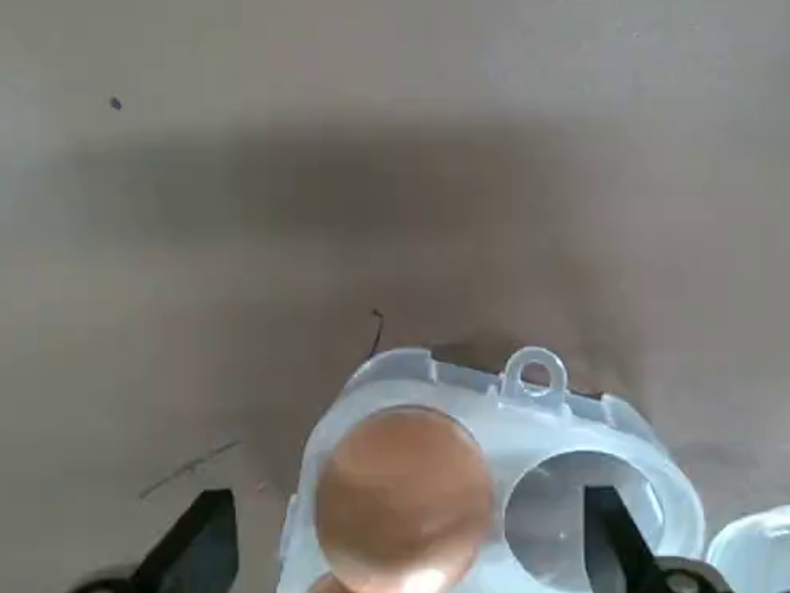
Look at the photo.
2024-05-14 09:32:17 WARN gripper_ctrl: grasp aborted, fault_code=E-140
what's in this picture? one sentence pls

A brown egg sits in a translucent plastic egg holder with an empty slot beside it, on a plain brownish-grey surface with black gripper fingers at the bottom edge.

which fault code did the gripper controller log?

The logged fault code is E-140.

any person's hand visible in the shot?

No, no hand is visible.

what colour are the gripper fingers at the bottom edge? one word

Black

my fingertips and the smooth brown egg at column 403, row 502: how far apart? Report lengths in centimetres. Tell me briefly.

About 2.0 centimeters straight-line.

